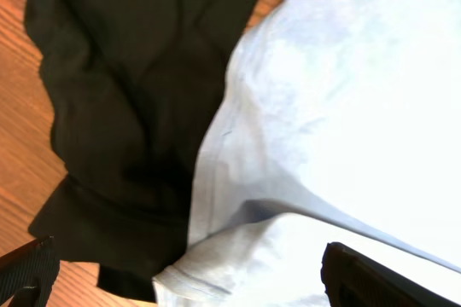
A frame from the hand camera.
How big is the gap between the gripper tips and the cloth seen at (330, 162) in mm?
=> Roughly 187 millimetres.
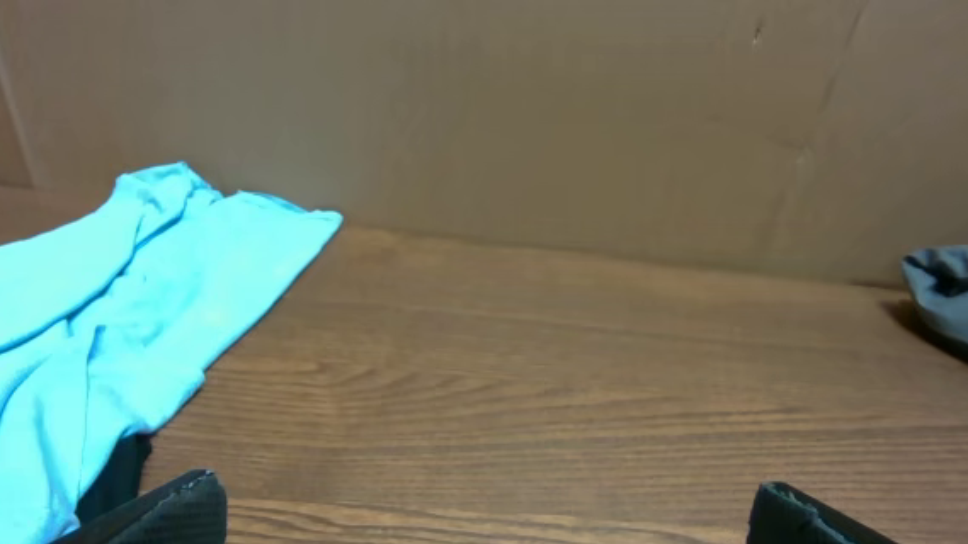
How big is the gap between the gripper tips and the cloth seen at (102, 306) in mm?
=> Roughly 398 millimetres.
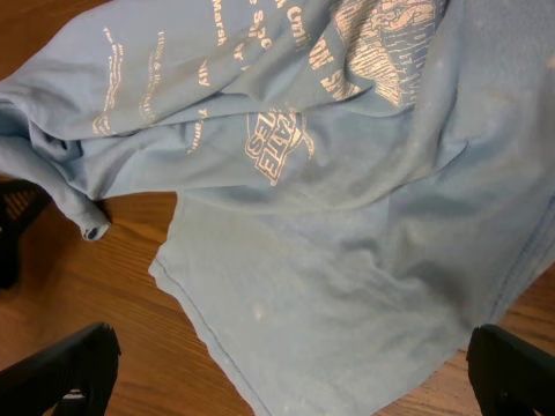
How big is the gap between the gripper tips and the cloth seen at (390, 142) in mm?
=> Roughly 146 millimetres.
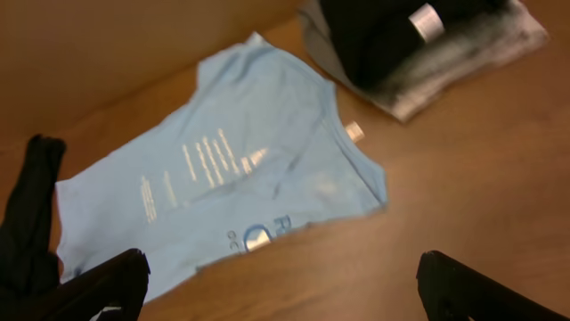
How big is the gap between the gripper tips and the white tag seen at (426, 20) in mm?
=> Roughly 380 millimetres.
